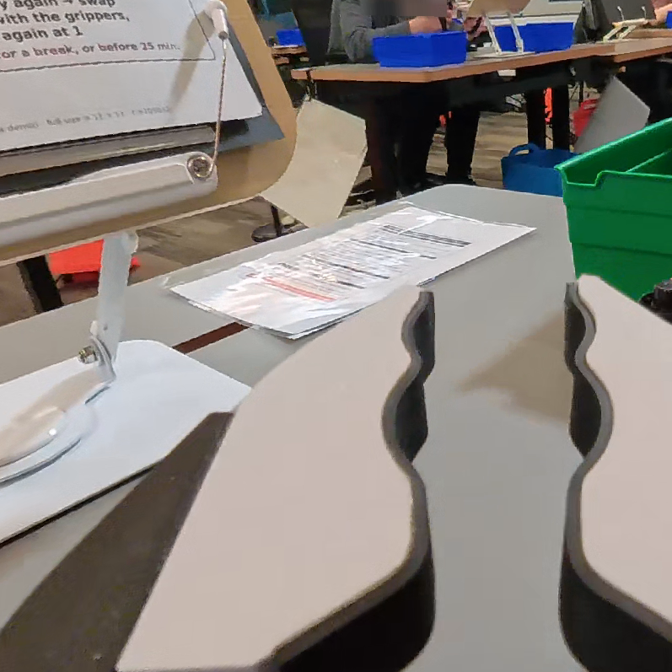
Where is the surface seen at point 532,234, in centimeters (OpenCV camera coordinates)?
(19.7, -9.8, 63.0)

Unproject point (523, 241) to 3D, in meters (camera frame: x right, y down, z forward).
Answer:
(0.182, -0.088, 0.612)

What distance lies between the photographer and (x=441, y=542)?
0.915ft

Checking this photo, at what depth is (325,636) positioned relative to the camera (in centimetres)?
6.8

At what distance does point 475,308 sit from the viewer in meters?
0.491

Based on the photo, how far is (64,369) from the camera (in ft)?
1.628

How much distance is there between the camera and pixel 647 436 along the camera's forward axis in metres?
0.082

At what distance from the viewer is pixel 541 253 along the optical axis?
0.576 metres

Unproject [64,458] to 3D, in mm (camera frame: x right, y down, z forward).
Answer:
(-128, 63, 395)

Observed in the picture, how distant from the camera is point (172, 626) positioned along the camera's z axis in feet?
0.238

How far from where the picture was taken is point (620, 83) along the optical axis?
2.964 m

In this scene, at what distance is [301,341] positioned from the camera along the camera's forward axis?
0.490 metres
